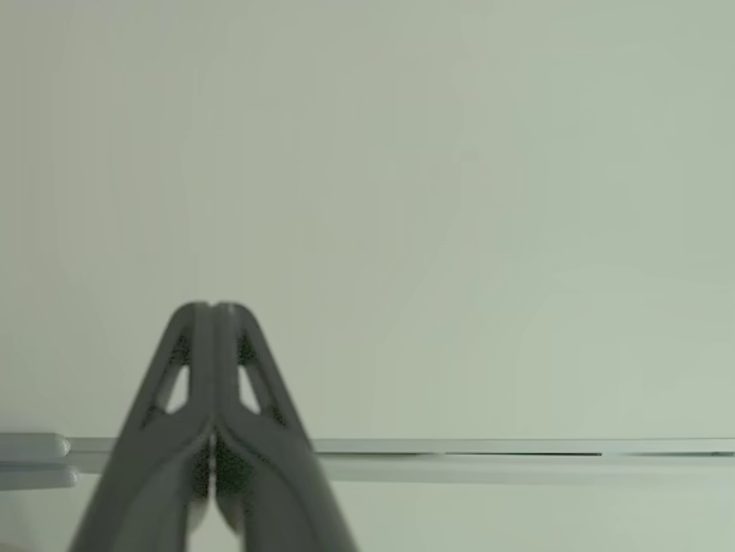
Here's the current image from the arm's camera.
(1) The spot at (611, 388) — depth? Give it in centimeters. Number only.
Solution: 89.1
(2) Length of the straight line joining the spot at (611, 388) and the spot at (275, 65)? Give it in centimeters. Number only.
Solution: 55.1
(3) Is the spot at (357, 308) more remote from the camera than the spot at (442, 425)? (yes/no)
Solution: no
(4) What distance is the spot at (608, 383) from the camera at? Give it in centimeters. Number only.
Solution: 88.3
(5) For this image, determine the depth of the spot at (254, 273). Give it in centimeters. Number only.
Solution: 74.4
